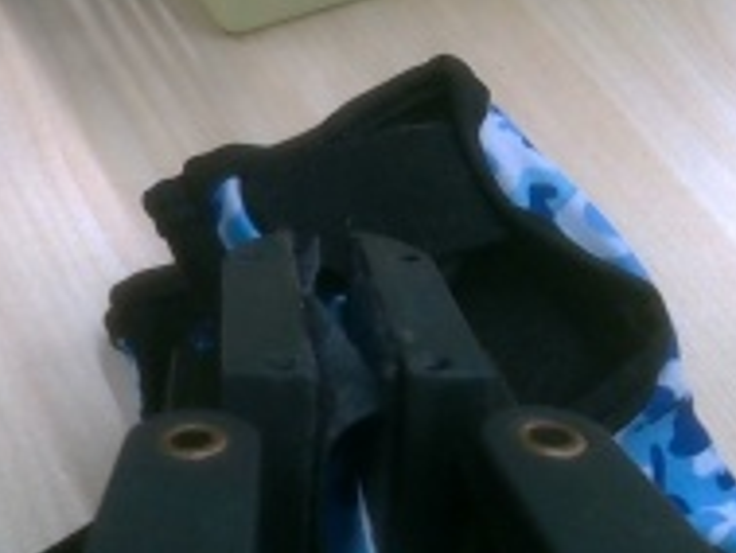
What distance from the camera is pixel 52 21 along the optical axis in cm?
19.5

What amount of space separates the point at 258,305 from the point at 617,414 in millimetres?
56

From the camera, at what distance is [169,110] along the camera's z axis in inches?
7.60

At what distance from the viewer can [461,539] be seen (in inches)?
3.13

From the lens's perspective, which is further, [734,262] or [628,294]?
[734,262]

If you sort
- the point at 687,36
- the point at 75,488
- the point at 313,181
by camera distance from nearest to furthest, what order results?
1. the point at 313,181
2. the point at 75,488
3. the point at 687,36

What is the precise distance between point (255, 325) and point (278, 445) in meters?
0.012

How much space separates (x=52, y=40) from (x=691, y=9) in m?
0.190

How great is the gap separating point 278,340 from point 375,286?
16mm

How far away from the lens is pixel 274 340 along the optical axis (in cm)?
7.9

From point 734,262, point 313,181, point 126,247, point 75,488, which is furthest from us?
point 734,262

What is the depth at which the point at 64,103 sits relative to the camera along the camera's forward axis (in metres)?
0.185

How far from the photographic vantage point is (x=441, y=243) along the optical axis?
4.79 inches

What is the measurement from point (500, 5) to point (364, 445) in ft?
0.617

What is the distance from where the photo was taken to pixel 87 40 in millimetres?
195

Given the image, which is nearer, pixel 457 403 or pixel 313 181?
pixel 457 403

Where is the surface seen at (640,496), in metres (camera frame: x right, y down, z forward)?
(0.019, 0.016, 0.066)

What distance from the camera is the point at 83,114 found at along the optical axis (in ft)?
0.606

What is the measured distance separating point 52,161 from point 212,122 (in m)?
0.039

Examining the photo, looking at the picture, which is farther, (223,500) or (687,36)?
(687,36)

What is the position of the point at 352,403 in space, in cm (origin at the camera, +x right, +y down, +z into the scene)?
(-0.2, 1.2, 8.5)

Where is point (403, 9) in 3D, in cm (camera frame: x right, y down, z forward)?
(0.9, -7.3, 23.3)

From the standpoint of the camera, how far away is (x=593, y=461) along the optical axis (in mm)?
70
